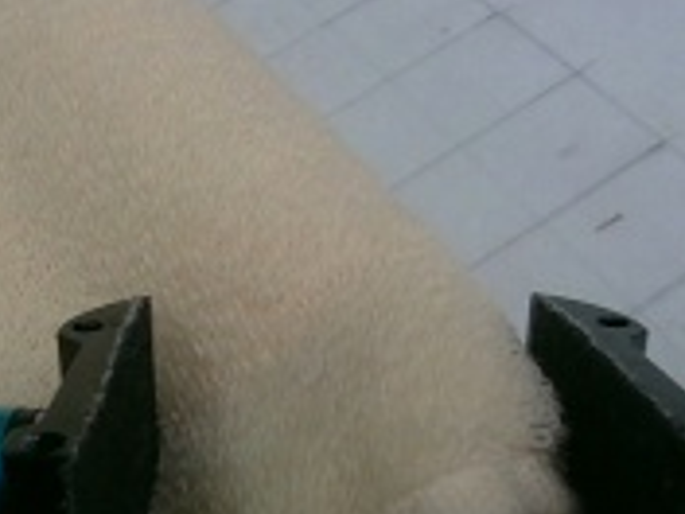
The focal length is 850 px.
### How do point 274,9 and point 91,243 compare, which is closer to the camera?
point 91,243

### Looking at this photo, what's the depth of point 395,340 (cm)? No need to be exact. Number only.
9

### Which one is closer to the lens, point 418,130 or point 577,305, in this image?
point 577,305

### Along the viewing direction, how far away is point 153,286 (cm)? No need to be exact. Number only.
11

### Depth to point 110,223, please. Report lengths in cm. No need to be exact. Number only.
12

